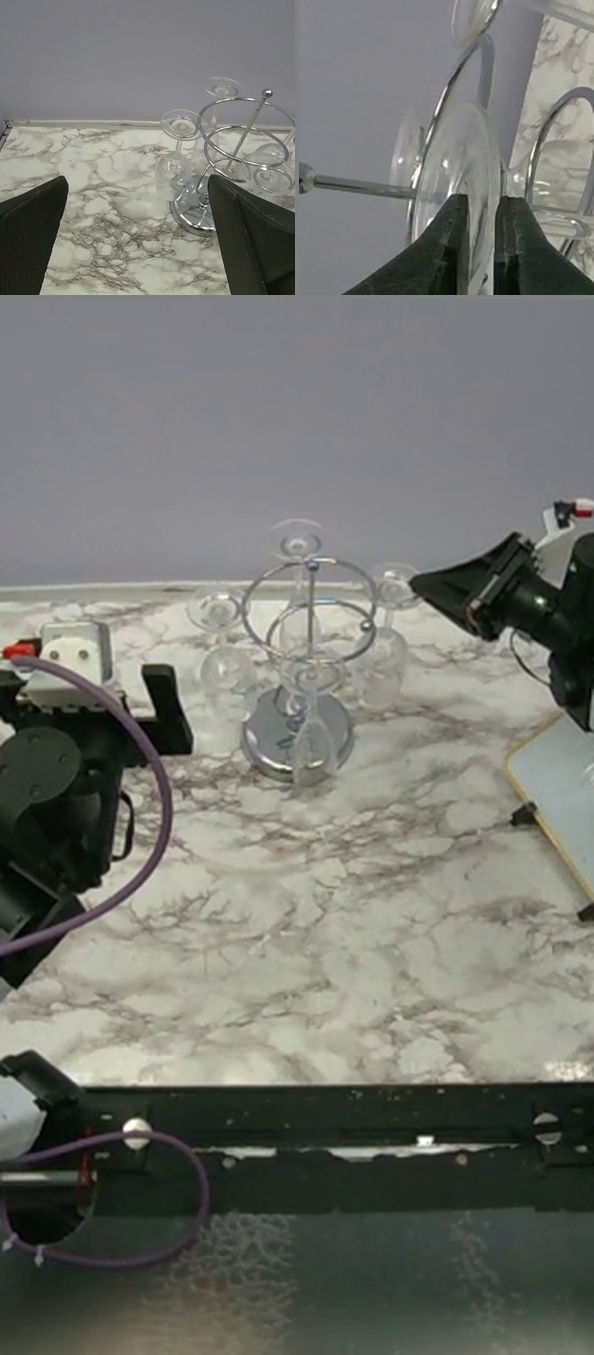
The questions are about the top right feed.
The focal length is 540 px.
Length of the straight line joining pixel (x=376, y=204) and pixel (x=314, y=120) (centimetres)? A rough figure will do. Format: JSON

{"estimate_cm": 15}

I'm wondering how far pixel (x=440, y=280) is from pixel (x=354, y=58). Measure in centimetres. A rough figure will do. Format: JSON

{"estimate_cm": 73}

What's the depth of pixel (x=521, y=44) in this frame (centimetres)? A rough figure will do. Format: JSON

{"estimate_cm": 84}

